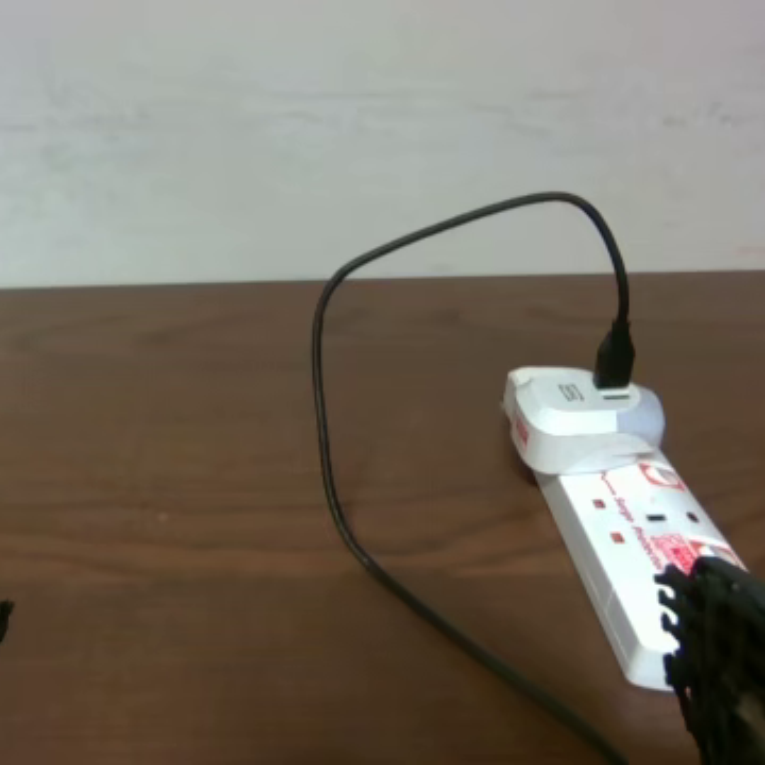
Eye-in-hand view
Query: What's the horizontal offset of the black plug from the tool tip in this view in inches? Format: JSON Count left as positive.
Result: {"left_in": -5.7}
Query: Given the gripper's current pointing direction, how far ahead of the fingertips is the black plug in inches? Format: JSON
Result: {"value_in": 9.5}
